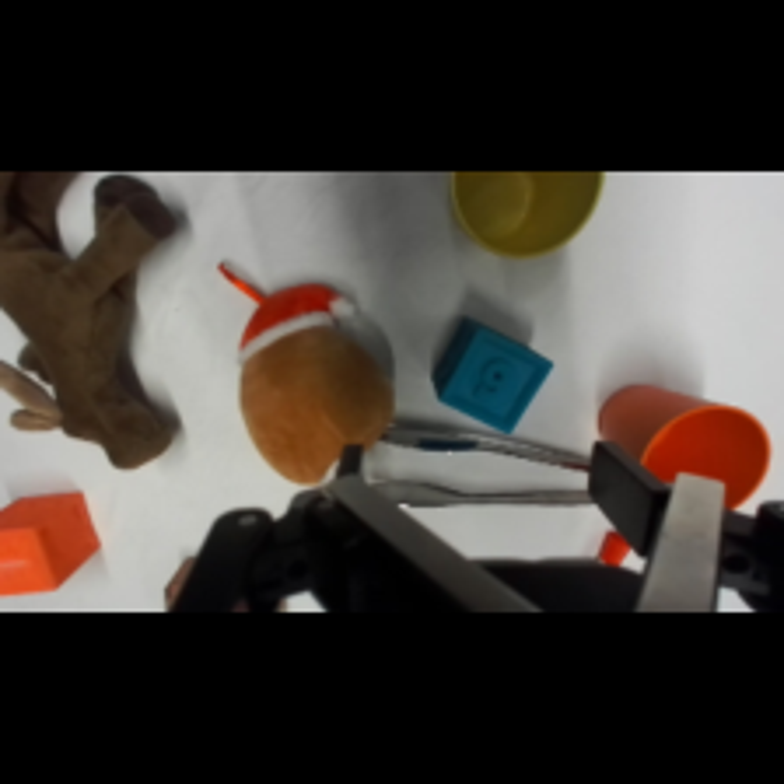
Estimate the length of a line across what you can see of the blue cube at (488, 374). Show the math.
True size: about 5.7 cm
Edges: (467, 415), (508, 337)
Apparent size = sqrt((508 - 467)^2 + (415 - 337)^2) = 88 px
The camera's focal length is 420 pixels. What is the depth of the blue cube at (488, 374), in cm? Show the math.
Depth = focal length * true size / apparent size = 420 * 5.7 / 88 = 27.2 cm
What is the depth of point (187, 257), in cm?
30.0
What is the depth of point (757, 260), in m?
0.300
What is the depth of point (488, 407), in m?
0.281
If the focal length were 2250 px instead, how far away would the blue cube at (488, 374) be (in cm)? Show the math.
Depth = focal length * true size / apparent size = 2250 * 5.7 / 88 = 145.7 cm
